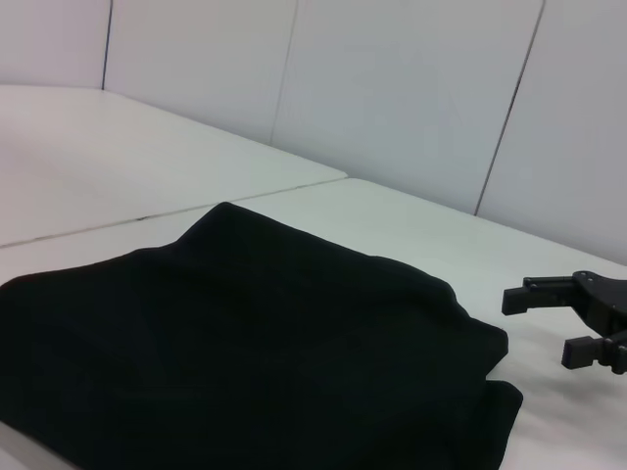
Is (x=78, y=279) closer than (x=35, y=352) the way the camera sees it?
No

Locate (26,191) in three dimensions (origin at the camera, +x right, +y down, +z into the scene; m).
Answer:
(-0.263, -0.045, 0.567)

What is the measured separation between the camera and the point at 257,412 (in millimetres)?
322

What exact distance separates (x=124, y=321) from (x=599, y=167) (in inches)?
27.58

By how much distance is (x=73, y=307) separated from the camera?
0.385 m

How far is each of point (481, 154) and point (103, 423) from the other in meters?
0.737

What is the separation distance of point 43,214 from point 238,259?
175 mm

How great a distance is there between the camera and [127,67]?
115.0 cm

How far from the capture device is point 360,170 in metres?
0.989

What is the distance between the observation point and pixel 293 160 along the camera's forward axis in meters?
0.993

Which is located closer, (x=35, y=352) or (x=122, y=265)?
(x=35, y=352)

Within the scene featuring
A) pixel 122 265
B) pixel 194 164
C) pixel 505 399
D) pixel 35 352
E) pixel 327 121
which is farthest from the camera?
pixel 327 121

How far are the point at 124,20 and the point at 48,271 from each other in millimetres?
838

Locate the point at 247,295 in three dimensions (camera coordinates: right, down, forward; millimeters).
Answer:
(-45, 43, 456)

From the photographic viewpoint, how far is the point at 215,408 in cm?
31.6

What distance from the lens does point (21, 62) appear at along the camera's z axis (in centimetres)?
102.6

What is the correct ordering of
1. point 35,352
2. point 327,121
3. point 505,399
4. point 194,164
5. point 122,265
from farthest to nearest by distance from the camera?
point 327,121
point 194,164
point 122,265
point 505,399
point 35,352

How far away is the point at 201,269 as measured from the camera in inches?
18.95

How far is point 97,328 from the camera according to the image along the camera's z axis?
368 mm

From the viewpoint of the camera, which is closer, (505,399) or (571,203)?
(505,399)

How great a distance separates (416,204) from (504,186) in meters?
0.131

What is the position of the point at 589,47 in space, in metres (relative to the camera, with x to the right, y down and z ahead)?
(0.376, -0.256, 0.803)

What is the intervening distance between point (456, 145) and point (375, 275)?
1.482 feet
